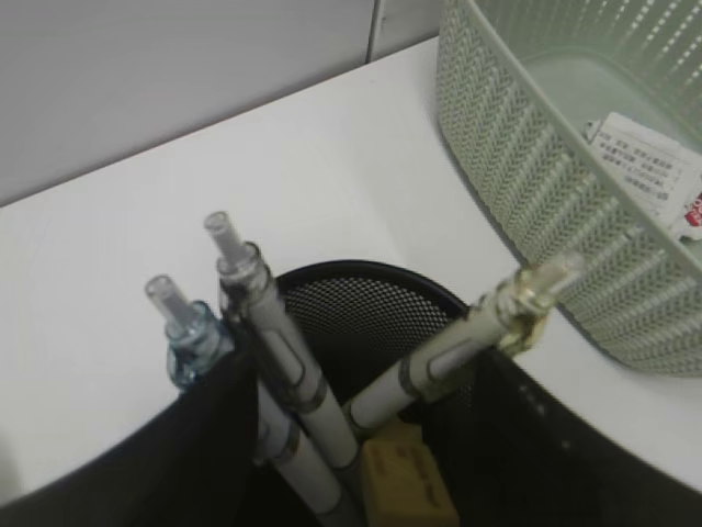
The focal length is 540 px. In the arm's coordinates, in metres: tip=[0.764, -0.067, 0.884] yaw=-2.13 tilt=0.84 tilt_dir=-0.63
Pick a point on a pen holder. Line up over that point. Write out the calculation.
Pen holder: pixel (373, 318)
Going straight down, the gripper lands at: (349, 429)
Error right in the image ≈ 0.006 m
Error up in the image ≈ 0.030 m
Image right, in the arm's axes = (cos(yaw), sin(yaw)) = (cos(-2.13), sin(-2.13)) = (-0.531, -0.848)
Image up, in the arm's axes = (-sin(yaw), cos(yaw)) = (0.848, -0.531)
Move = error right × image right + error up × image up = 0.006 × (-0.531, -0.848) + 0.030 × (0.848, -0.531) = (0.022, -0.021) m
Goal = tip + move = (0.764, -0.067) + (0.022, -0.021) = (0.786, -0.088) m
Distance to move = √(0.022² + (-0.021)²) = 0.030 m
Already lined up (within 0.02 m)? 0.030 ≥ 0.02, so no
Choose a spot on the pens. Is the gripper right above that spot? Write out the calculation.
Pens: pixel (291, 374)
Going straight down, the gripper lands at: (349, 429)
Error right in the image ≈ -0.017 m
Error up in the image ≈ 0.010 m
Image right, in the arm's axes = (cos(yaw), sin(yaw)) = (cos(-2.13), sin(-2.13)) = (-0.531, -0.848)
Image up, in the arm's axes = (-sin(yaw), cos(yaw)) = (0.848, -0.531)
Move = error right × image right + error up × image up = -0.017 × (-0.531, -0.848) + 0.010 × (0.848, -0.531) = (0.018, 0.009) m
Goal = tip + move = (0.764, -0.067) + (0.018, 0.009) = (0.782, -0.058) m
Distance to move = √(0.018² + 0.009²) = 0.02012 m
Lined up (within 0.02 m)? 0.02012 ≥ 0.02, so no
